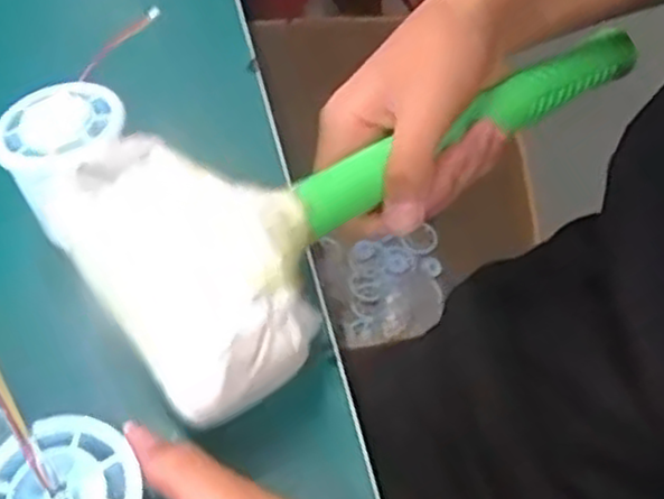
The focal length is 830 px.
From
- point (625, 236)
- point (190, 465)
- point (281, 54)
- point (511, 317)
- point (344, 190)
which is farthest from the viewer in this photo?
point (281, 54)

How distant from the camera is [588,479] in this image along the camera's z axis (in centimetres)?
44.5

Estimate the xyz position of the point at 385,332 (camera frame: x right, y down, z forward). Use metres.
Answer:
(0.074, 0.114, 1.150)

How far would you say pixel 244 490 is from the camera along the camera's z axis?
0.934ft

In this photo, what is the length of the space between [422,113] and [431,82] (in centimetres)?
1.5

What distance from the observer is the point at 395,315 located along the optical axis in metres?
1.151

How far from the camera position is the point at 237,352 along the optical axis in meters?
0.301

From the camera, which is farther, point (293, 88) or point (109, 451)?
point (293, 88)

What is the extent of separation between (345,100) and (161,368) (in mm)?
159

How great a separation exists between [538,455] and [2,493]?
0.288 metres

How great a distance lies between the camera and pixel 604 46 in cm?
46.6

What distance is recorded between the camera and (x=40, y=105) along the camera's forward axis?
366mm

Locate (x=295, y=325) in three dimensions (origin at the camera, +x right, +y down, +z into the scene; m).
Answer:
(-0.014, 0.029, 0.320)

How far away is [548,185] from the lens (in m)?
0.762

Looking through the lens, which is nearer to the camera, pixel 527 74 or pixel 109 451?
pixel 109 451

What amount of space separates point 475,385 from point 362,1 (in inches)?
41.22

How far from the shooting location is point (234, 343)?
0.993 ft

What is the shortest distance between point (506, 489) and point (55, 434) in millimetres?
262

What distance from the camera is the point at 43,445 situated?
11.63 inches

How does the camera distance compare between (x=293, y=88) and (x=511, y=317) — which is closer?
(x=511, y=317)

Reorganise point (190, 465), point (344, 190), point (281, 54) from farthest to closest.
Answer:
point (281, 54) → point (344, 190) → point (190, 465)

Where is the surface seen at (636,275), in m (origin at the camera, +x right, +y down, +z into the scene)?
(0.154, 0.013, 0.420)
